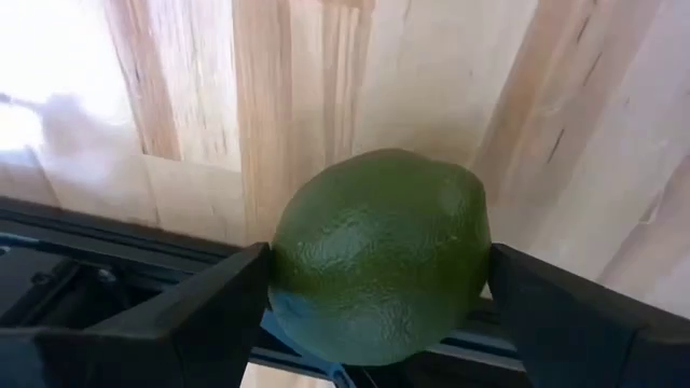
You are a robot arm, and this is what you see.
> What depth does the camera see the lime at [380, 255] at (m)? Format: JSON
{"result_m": 0.09}
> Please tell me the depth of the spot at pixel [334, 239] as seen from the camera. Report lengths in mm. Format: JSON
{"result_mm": 89}
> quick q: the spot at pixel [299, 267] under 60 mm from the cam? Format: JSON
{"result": false}
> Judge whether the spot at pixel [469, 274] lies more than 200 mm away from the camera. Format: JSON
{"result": false}
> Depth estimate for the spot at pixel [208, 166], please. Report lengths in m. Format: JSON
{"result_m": 0.14}
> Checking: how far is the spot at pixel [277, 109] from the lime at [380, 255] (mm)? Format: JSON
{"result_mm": 63}
